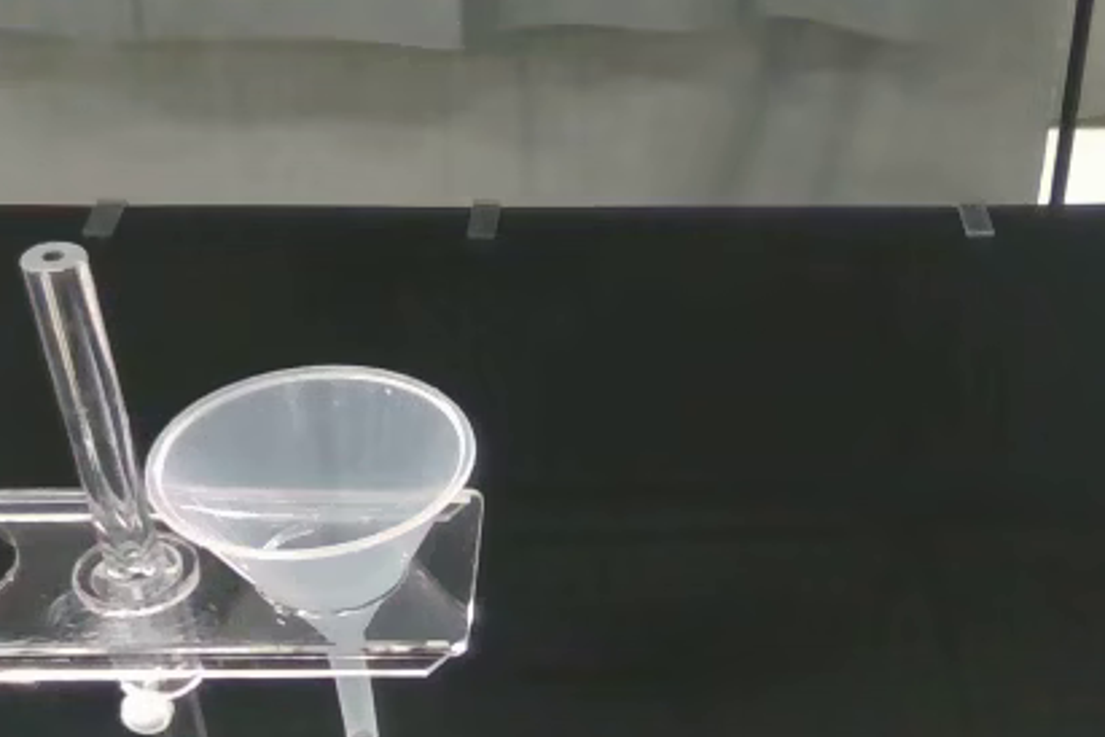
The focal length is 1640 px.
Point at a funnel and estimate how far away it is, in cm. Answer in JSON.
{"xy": [315, 488], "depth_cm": 49.8}
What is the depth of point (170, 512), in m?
0.446
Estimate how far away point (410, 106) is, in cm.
134.6
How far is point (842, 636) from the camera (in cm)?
73.8
